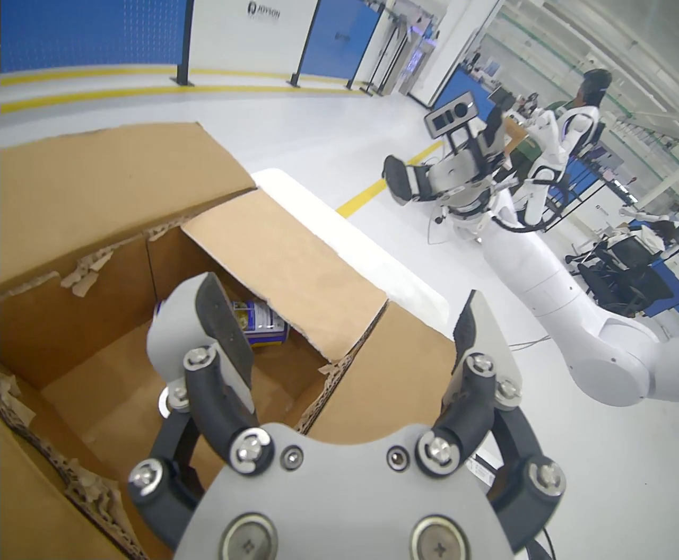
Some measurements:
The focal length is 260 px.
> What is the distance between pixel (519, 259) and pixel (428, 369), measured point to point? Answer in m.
About 0.24 m apart.
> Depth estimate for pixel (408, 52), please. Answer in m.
4.32 m or so.
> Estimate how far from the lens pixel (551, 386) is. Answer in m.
1.65 m from the camera.
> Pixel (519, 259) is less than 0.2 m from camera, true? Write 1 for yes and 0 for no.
0
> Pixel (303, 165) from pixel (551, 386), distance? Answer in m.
They're about 2.42 m apart.
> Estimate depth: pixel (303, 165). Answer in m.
Pixel (303, 165) sits about 2.00 m away.
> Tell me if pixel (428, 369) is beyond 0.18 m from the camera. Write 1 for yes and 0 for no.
1
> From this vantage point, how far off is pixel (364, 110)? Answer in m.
That's 3.54 m.
